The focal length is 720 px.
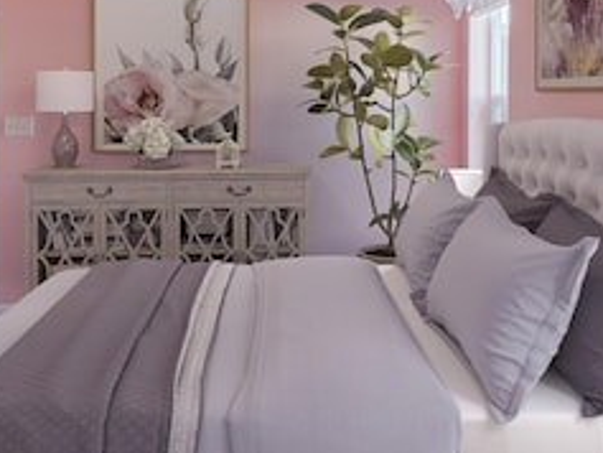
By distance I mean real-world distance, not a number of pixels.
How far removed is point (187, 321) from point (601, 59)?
5.41ft

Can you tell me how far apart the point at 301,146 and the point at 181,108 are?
0.79 meters

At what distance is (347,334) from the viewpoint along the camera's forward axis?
1.93 metres

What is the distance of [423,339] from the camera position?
2067 millimetres

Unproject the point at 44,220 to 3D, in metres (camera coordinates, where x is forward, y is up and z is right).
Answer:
(4.07, 0.06, -1.40)

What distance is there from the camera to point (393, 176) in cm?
414

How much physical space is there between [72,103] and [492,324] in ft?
10.0

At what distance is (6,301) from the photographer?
452 cm

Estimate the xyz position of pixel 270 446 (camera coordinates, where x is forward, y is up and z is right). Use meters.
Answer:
(1.57, -0.44, -0.06)

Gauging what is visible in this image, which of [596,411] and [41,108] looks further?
[41,108]

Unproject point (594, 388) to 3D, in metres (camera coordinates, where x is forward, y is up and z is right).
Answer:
(1.66, -0.36, 0.67)

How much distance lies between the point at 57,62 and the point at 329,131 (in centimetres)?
173

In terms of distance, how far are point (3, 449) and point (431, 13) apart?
12.0 feet

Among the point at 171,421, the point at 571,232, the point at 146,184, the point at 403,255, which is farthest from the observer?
the point at 146,184

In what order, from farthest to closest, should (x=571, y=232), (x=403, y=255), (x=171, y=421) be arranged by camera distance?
(x=403, y=255)
(x=571, y=232)
(x=171, y=421)

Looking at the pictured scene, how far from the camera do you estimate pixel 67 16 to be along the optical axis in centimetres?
433

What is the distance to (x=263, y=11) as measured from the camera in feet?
14.4

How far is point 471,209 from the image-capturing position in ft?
7.90

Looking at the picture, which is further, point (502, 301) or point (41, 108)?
point (41, 108)

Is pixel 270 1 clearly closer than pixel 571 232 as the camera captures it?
No

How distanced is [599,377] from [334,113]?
2961 millimetres

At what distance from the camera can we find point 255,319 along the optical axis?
2193 millimetres

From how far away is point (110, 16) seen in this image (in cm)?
432
